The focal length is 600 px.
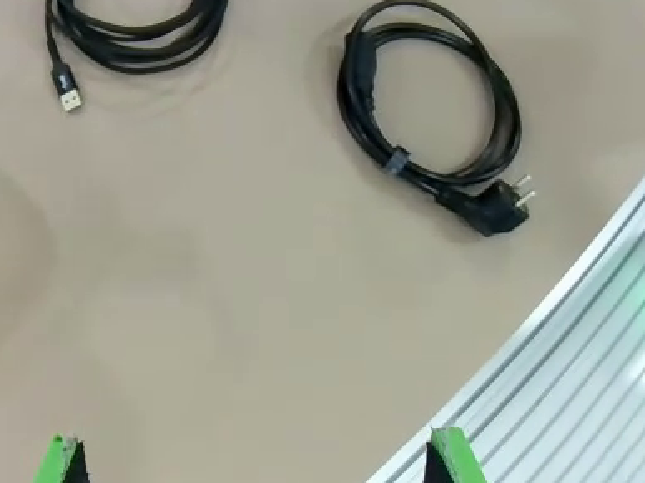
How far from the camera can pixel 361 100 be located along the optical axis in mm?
426

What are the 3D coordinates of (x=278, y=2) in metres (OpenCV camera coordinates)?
(-0.031, -0.187, 0.444)

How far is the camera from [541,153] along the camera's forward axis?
1.589 feet

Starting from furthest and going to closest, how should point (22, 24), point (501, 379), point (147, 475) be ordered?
point (501, 379) > point (22, 24) > point (147, 475)

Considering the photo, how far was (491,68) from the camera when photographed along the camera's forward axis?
47.3 centimetres

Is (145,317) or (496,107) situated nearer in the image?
(145,317)

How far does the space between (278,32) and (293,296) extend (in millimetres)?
200

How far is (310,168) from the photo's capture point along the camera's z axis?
427mm

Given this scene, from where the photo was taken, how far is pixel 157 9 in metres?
0.42

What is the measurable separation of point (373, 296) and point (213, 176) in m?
0.14

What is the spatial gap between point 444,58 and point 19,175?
33.9cm

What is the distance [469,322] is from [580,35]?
1.009ft

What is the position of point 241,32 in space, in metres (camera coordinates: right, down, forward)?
(-0.058, -0.158, 0.432)

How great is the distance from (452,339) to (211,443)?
189mm

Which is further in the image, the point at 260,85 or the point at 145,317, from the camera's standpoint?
the point at 260,85

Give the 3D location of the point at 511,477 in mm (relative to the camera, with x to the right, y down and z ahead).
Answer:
(207, 246, 589)

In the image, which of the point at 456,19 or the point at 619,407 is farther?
the point at 619,407

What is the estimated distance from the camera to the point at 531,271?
46.1cm

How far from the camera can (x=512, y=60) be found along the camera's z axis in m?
0.49

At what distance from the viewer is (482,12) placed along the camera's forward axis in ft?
1.62

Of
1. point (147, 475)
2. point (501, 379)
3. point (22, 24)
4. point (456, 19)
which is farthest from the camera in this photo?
point (501, 379)

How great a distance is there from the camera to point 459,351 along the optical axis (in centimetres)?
43.3

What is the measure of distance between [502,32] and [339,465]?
1.258 feet
